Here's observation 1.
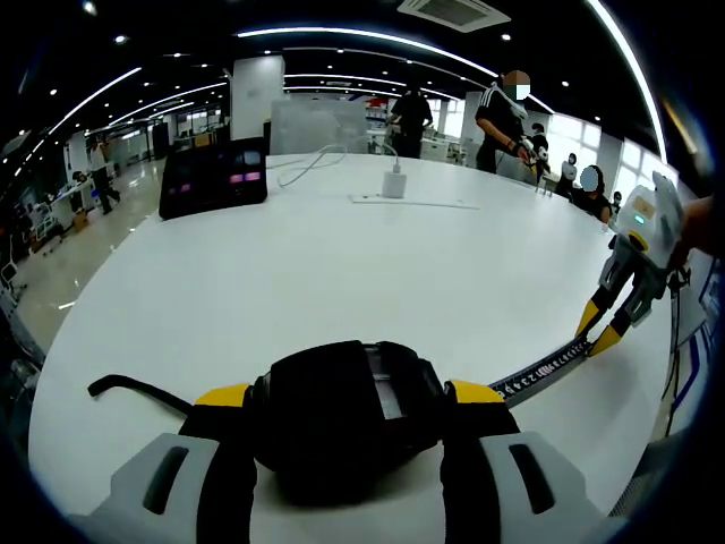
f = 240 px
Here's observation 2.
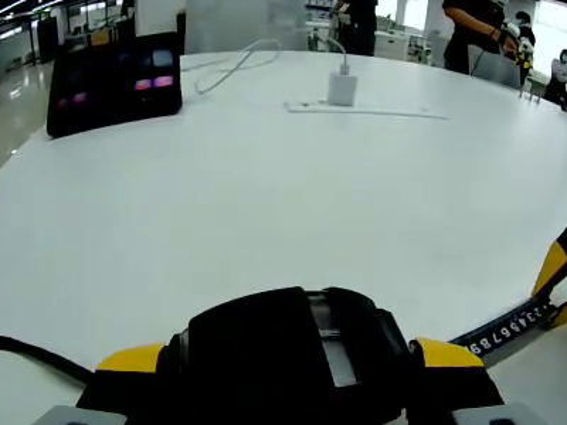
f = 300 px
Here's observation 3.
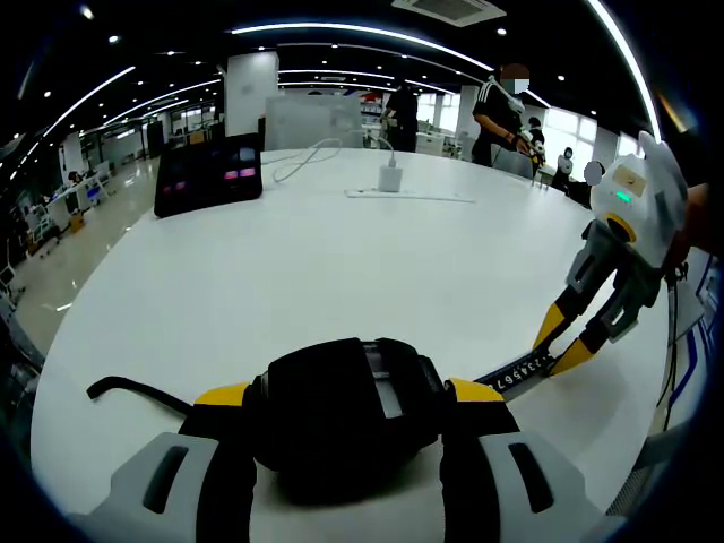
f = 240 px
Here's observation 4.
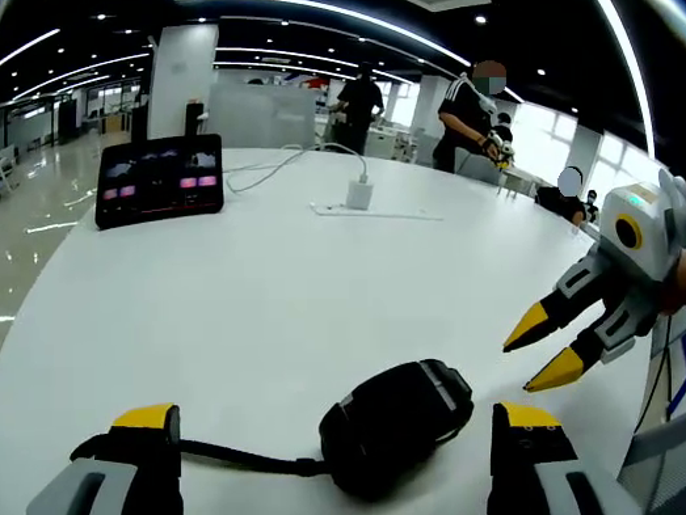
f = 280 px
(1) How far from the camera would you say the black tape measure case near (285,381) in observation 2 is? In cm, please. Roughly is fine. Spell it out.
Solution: Seven centimetres.
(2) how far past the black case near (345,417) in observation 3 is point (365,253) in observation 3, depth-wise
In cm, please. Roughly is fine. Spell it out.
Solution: Twenty-one centimetres.
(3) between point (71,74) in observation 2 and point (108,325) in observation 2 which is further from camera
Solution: Point (71,74) in observation 2.
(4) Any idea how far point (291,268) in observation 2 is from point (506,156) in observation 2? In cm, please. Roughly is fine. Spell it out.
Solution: Forty-one centimetres.
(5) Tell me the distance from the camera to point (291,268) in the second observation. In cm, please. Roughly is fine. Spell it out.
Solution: Twenty centimetres.
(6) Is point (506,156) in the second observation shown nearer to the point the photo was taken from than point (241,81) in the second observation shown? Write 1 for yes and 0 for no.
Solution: 1
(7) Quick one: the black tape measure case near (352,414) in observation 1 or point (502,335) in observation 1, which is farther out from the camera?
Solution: Point (502,335) in observation 1.
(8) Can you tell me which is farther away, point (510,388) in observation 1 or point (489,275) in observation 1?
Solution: Point (489,275) in observation 1.
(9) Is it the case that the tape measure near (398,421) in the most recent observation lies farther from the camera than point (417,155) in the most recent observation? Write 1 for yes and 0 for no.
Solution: 0
